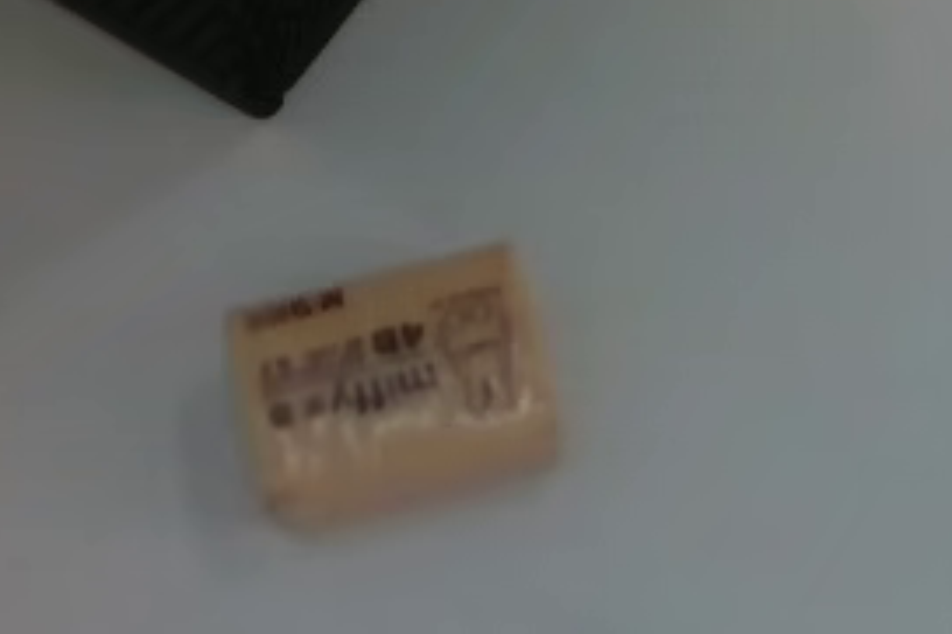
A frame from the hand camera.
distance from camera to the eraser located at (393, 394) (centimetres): 22.1
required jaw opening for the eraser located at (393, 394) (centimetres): 3.2
